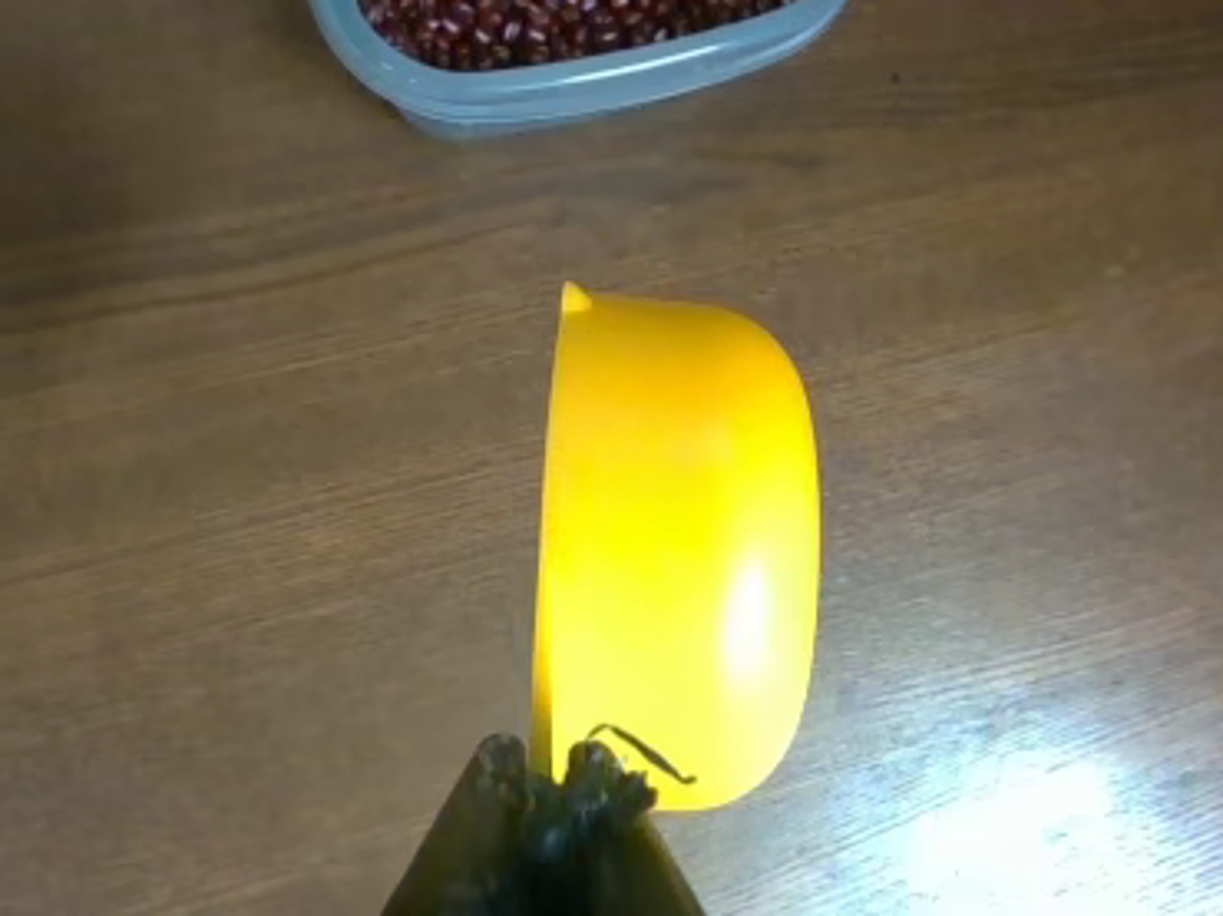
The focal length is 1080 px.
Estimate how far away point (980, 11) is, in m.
0.396
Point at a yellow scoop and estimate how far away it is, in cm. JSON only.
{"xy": [679, 577], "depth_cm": 9.4}
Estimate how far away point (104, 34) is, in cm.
35.0
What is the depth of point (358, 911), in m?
0.321
